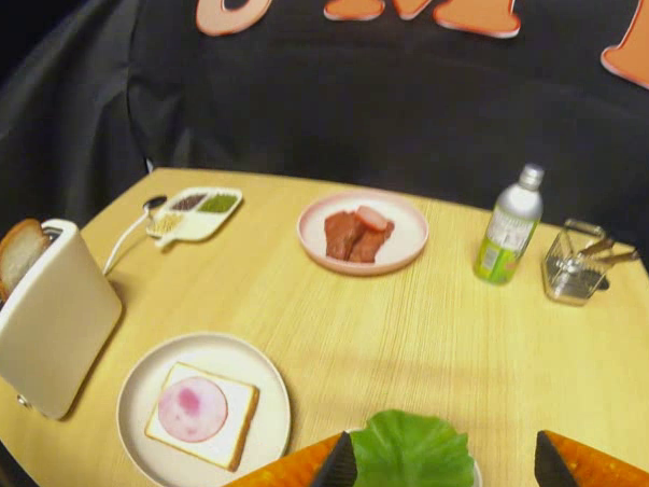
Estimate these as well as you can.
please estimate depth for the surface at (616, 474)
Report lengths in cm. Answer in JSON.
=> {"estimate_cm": 5.7}
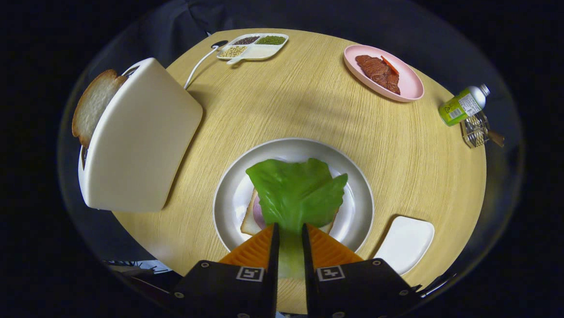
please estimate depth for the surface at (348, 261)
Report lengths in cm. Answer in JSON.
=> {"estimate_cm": 7.4}
